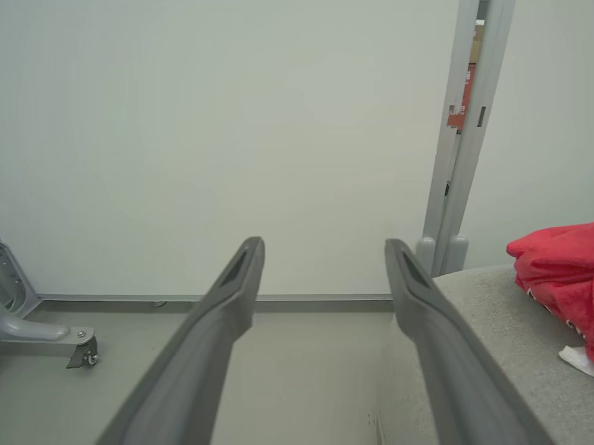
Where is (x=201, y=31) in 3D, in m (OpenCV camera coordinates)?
(-0.152, -0.305, 0.515)

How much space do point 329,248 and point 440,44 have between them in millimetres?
416

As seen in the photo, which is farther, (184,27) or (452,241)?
(452,241)

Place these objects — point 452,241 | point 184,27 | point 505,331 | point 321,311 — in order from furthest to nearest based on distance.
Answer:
point 321,311
point 452,241
point 184,27
point 505,331

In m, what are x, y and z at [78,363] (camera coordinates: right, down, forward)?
(-0.453, 0.291, 0.623)

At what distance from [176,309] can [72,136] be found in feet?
1.47

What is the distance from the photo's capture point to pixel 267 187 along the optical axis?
0.62 metres

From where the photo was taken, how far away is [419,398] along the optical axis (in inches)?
11.10

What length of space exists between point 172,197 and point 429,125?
0.52 m

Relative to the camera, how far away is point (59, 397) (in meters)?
0.58

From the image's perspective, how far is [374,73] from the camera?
524mm

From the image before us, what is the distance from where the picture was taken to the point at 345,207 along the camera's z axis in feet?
2.04

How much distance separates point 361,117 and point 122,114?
430 mm

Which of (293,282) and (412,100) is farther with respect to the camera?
(293,282)

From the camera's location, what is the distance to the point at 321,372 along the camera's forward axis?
58.7 cm

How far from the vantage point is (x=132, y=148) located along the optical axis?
0.61m

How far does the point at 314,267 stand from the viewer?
68.5 centimetres

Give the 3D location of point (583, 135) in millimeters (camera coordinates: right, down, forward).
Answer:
(527, -163, 531)

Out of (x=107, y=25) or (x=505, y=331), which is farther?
(x=107, y=25)

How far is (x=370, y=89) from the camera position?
534 mm

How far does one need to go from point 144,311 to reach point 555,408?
2.780 feet

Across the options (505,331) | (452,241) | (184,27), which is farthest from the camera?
(452,241)

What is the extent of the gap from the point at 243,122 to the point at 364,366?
1.724ft
